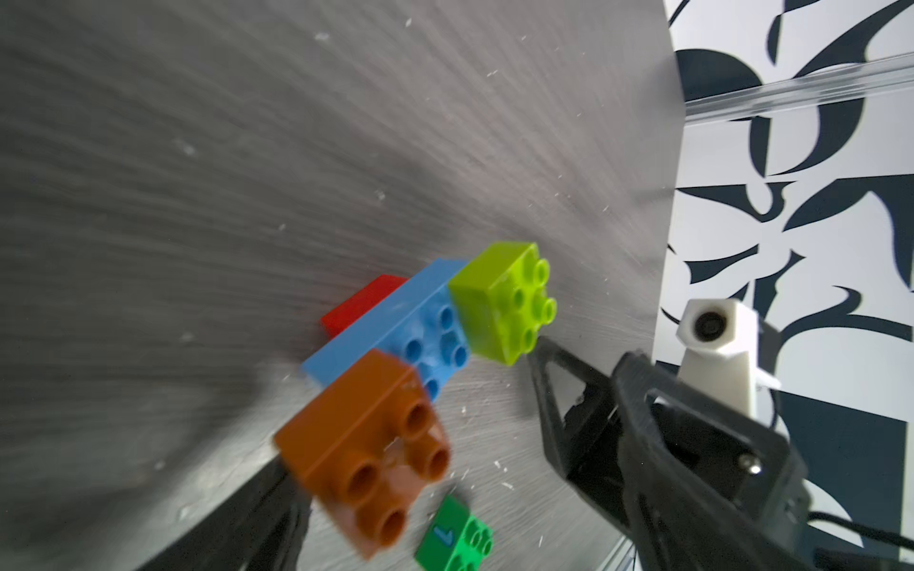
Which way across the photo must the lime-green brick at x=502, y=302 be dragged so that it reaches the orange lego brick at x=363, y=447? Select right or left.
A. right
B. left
B. left
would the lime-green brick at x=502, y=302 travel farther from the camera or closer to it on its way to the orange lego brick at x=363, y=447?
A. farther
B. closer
B. closer
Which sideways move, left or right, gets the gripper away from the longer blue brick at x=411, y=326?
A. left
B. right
B. right
